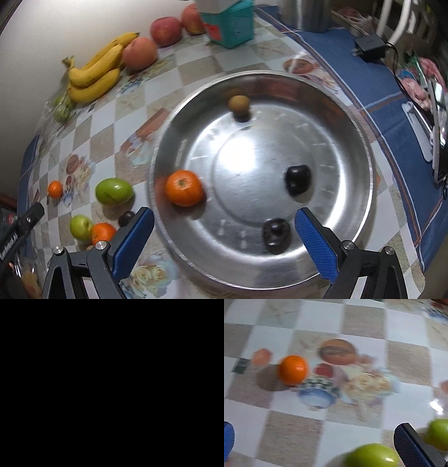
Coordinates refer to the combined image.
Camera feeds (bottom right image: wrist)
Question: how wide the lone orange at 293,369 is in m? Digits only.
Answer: 0.033

